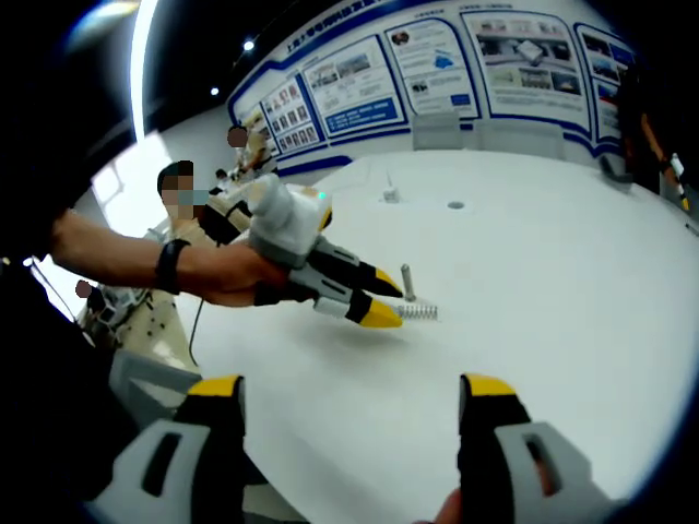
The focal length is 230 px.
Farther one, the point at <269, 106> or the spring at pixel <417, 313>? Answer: point at <269, 106>
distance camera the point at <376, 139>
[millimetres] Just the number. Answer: 2260
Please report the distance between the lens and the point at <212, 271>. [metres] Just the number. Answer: 0.196
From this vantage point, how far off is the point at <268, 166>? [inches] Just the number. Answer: 85.0
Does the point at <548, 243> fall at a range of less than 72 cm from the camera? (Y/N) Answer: Y
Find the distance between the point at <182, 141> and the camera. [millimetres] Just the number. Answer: 2815
